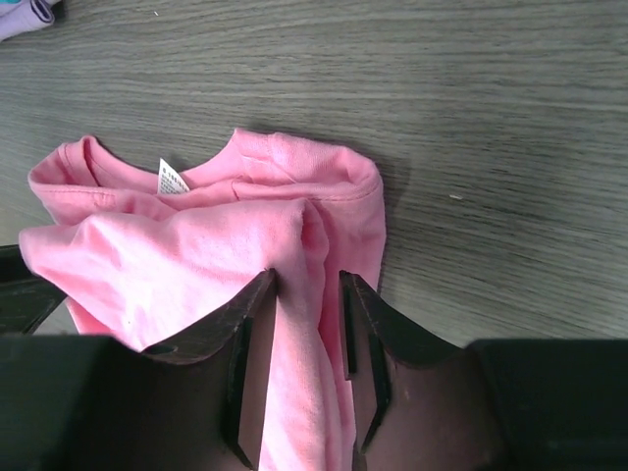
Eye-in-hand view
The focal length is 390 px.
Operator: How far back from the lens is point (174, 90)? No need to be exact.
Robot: About 20 centimeters
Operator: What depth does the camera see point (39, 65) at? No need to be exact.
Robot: About 28 centimeters
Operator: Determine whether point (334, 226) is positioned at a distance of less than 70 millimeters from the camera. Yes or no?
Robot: No
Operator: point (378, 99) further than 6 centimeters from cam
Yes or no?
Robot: Yes
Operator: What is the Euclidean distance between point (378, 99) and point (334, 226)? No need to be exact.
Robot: About 5 centimeters
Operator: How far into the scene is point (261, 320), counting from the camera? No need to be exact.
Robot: About 9 centimeters
